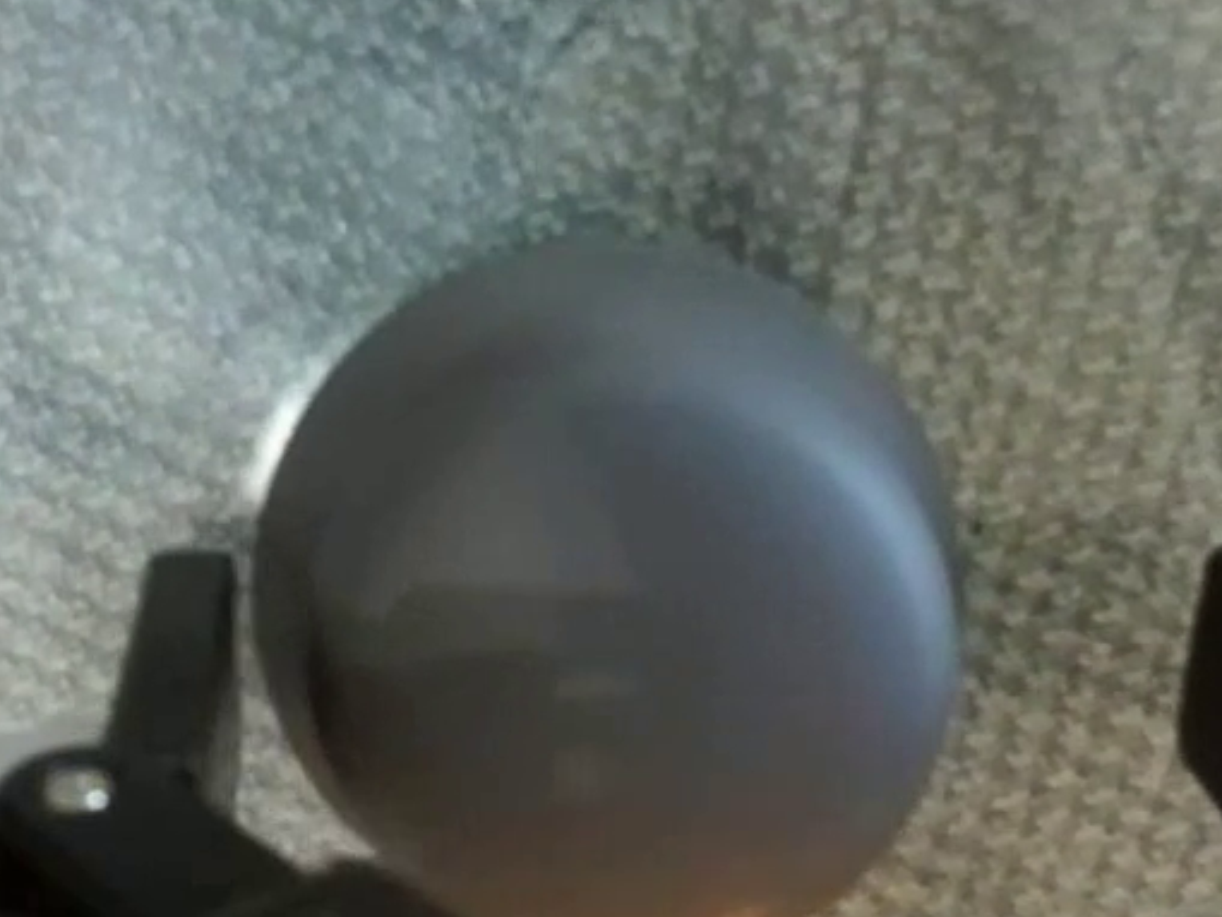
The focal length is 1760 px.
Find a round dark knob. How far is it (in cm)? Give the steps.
Position in the image: (603, 526)
Edge pixels: (360, 342), (875, 856)
Apparent size = sqrt((875 - 360)^2 + (856 - 342)^2) = 728 px
True size ≈ 6.0 cm
Depth = focal length * true size / apparent size = 1760 * 6.0 / 728 = 14.5 cm
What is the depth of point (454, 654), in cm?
14.0
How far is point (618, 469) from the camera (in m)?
0.137
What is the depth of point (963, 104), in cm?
18.3
